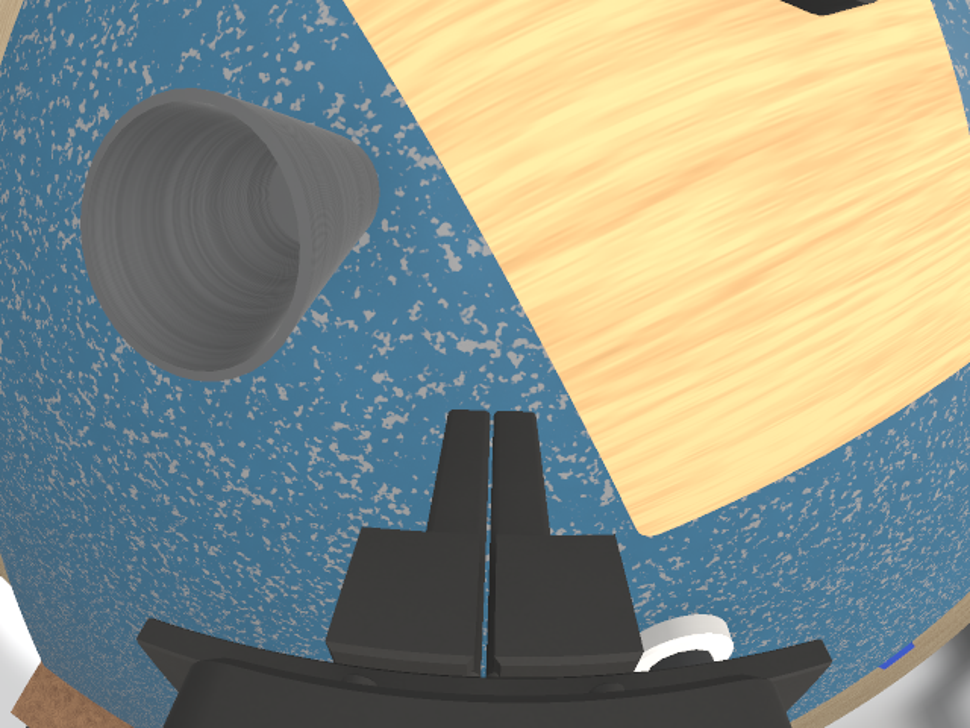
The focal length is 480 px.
Exercise: find the lateral displacement from the fingertips to the cup. left: 10.0 cm
Describe the move, relative to the hand, that would put the fingertips at pixel (823, 539). right: 23.7 cm, down: 14.6 cm, forward: 8.1 cm
Which way is pixel (811, 202) from the gripper, left or right? right
In a straight line, how far is pixel (297, 522) from the fingertips? 19.3 cm
How far away does the cup sit from the point where this was shot? 15.1 cm
